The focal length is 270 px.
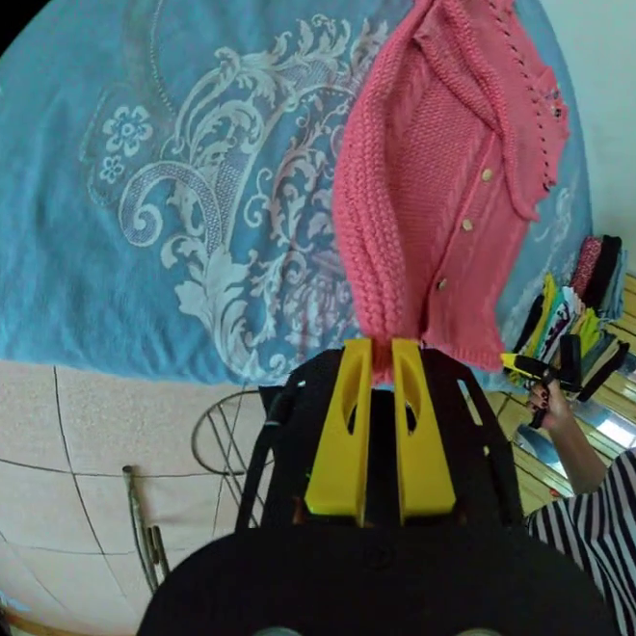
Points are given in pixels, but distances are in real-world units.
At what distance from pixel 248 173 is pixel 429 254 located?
0.27 meters

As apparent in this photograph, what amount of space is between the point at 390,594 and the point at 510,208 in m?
0.63

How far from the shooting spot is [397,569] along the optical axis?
3.7 centimetres

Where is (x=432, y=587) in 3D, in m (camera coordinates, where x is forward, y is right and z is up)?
(0.032, 0.019, -0.051)

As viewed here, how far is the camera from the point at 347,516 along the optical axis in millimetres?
56

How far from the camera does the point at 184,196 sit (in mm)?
211

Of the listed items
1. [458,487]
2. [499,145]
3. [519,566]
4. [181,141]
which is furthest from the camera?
[499,145]

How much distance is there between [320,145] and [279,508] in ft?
0.96

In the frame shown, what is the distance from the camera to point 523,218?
1.558ft

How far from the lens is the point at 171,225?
216 mm

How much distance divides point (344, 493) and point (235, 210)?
0.24 meters

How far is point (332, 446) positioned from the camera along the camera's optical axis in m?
0.07

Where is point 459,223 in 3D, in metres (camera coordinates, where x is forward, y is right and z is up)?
(0.370, 0.210, 0.153)

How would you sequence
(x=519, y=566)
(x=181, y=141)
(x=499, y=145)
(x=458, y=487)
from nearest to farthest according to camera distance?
(x=519, y=566) < (x=458, y=487) < (x=181, y=141) < (x=499, y=145)

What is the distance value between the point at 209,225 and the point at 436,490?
0.25 metres

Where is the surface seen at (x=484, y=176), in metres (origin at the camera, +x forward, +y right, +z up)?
(0.357, 0.256, 0.242)

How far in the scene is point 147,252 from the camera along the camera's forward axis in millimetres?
215

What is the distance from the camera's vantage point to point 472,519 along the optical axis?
0.05 meters

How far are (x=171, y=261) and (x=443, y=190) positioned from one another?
34.9cm

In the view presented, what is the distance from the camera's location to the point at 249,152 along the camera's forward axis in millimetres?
221

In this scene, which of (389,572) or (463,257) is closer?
(389,572)

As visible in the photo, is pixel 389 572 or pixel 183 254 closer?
pixel 389 572

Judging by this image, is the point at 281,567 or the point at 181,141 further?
the point at 181,141
